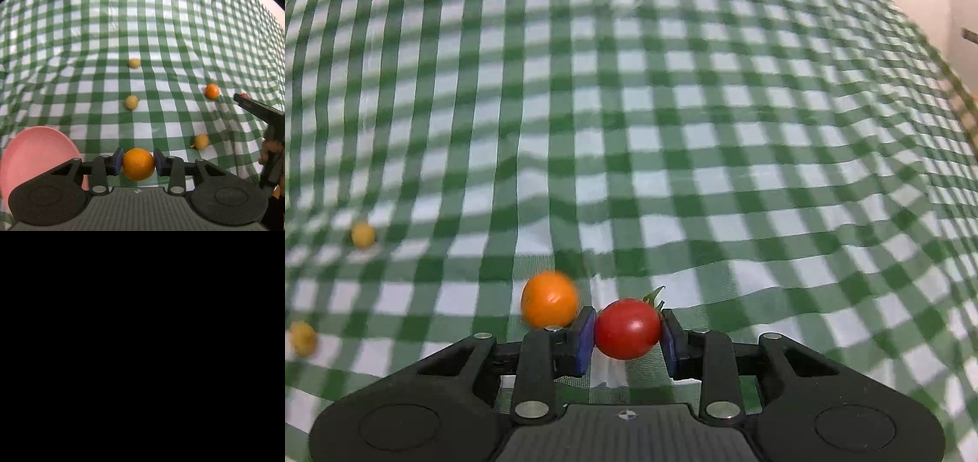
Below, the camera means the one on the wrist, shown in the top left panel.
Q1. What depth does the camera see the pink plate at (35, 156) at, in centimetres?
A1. 18.1 cm.

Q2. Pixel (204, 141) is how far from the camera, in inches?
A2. 8.5 in.

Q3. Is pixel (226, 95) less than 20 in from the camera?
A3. Yes.

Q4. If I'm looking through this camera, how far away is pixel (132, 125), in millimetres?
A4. 244 mm.

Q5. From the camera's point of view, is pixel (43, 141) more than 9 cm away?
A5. Yes.

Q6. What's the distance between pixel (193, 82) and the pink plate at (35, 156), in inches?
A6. 15.7 in.

